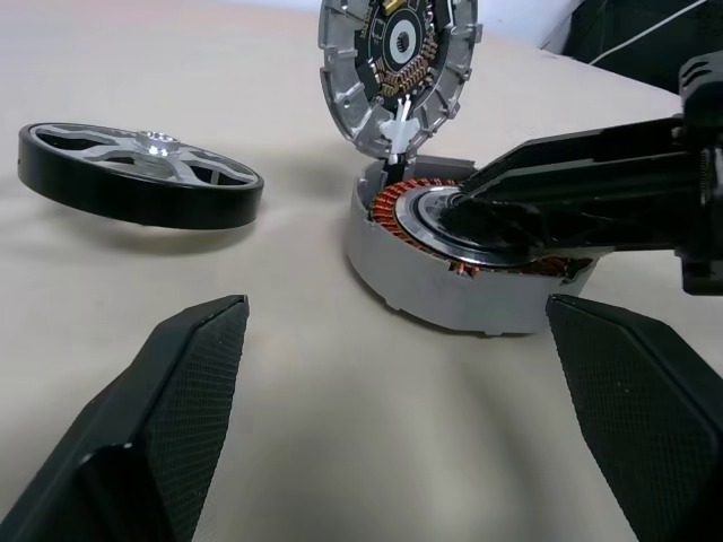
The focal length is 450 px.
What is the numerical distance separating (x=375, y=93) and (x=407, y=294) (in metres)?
0.081

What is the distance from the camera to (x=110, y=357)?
0.395ft

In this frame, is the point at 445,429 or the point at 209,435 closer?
the point at 209,435

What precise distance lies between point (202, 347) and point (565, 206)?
4.29 inches

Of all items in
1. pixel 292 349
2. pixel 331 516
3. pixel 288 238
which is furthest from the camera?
pixel 288 238

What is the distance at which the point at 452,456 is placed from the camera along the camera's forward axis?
4.48 inches

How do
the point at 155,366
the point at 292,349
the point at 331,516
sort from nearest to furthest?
the point at 155,366, the point at 331,516, the point at 292,349

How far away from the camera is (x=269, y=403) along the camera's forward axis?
11.5 centimetres

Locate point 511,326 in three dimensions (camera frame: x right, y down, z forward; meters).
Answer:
(0.052, 0.018, 0.150)

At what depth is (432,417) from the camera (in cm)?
12.3

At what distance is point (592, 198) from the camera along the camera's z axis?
0.407 feet

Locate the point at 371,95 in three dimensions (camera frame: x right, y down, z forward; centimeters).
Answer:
(0.5, -6.9, 17.0)

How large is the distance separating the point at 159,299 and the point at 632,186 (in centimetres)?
14.4

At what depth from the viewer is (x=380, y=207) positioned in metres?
0.170

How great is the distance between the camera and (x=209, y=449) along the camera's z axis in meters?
0.076

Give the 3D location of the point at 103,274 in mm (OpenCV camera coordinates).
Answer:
(-86, 0, 148)

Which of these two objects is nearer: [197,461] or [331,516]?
[197,461]

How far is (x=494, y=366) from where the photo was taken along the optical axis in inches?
5.68

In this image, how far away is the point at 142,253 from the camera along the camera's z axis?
0.160m

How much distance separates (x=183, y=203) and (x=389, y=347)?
0.264 ft

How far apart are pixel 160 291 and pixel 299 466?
0.078 metres

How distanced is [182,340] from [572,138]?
0.141 m

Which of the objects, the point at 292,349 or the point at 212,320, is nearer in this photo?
the point at 212,320
